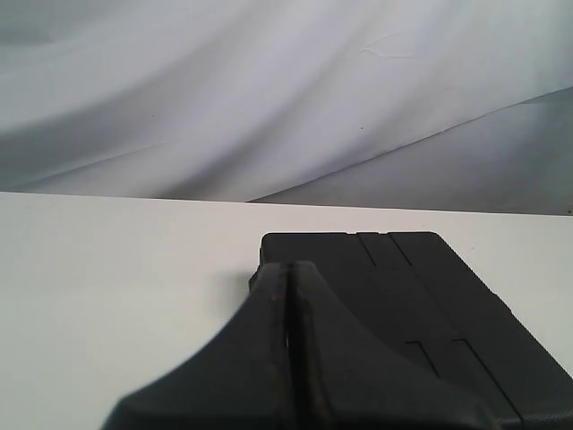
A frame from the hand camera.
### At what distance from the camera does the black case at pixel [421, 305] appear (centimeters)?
37.1 centimeters

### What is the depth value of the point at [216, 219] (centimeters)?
64.9 centimeters

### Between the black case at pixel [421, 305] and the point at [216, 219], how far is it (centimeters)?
35.7 centimeters

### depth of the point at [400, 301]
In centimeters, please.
37.6 centimeters

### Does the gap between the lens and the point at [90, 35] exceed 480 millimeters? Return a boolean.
true

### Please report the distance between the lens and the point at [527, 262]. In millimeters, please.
570 millimeters

